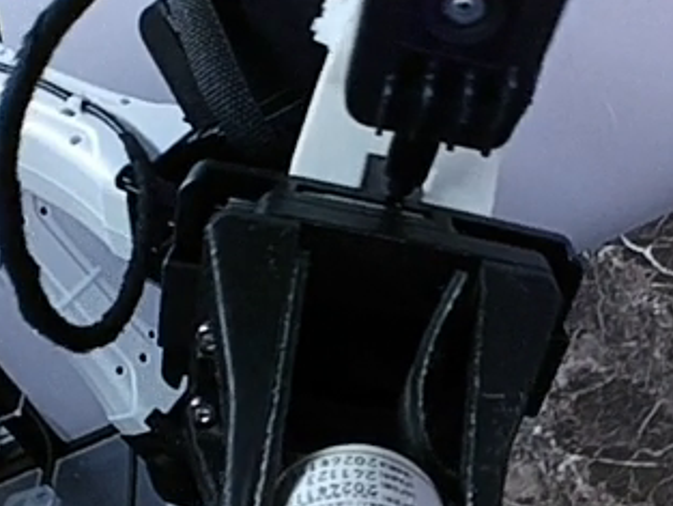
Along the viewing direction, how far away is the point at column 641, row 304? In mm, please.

585 mm

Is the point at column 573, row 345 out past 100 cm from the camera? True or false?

false

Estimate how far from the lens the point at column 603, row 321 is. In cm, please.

58.9 cm

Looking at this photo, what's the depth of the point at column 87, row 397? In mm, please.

754 mm

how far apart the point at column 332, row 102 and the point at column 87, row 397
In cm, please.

66.7 cm

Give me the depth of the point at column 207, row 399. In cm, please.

16.7 cm

